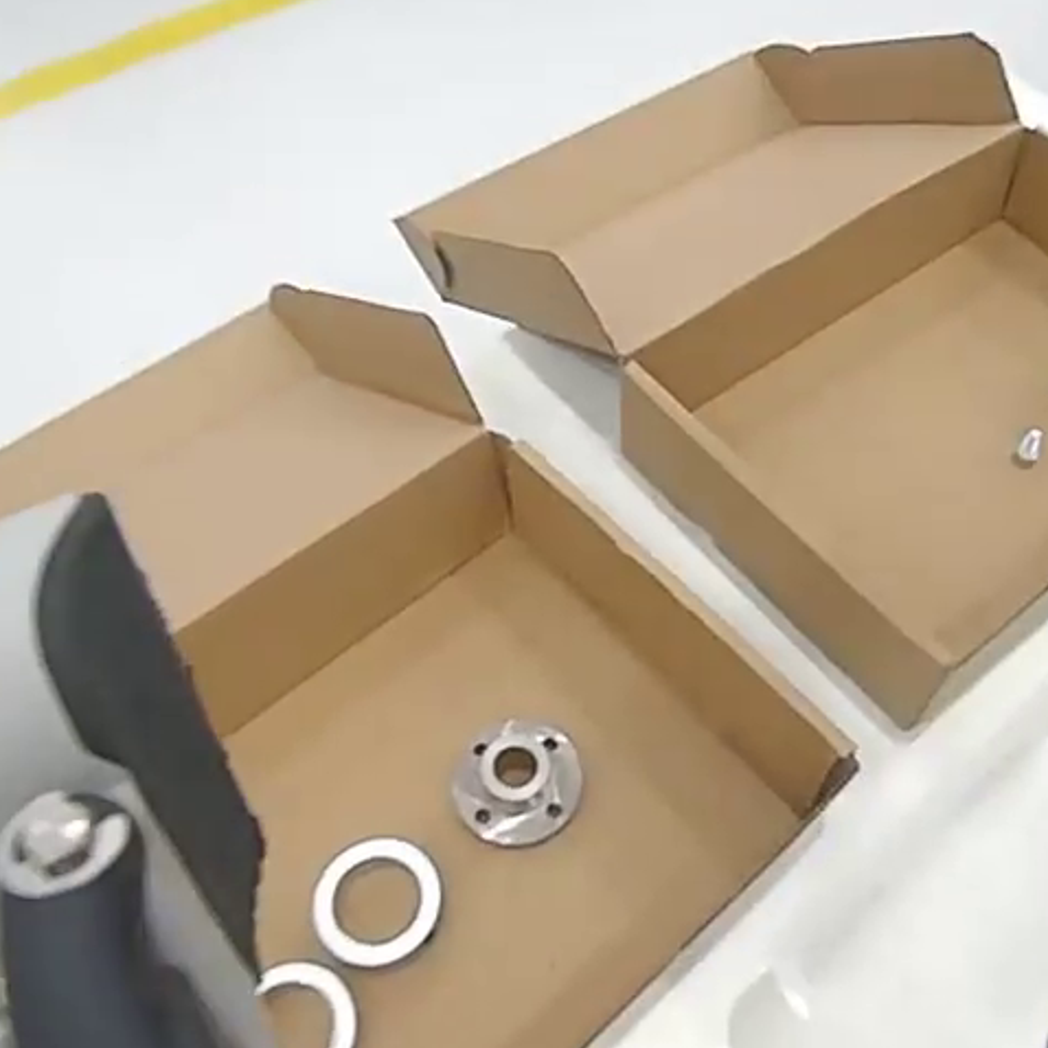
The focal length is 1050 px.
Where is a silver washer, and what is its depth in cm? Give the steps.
Location: (516, 783)
Edges: (450, 783), (582, 783)
Apparent size = 582 - 450 = 132 px
Actual size: about 5.6 cm
Distance from the camera = focal length * actual size / apparent size = 1050 * 5.6 / 132 = 44.5 cm
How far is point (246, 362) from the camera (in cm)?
63.8
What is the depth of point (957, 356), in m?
0.607
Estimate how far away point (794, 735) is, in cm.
42.1
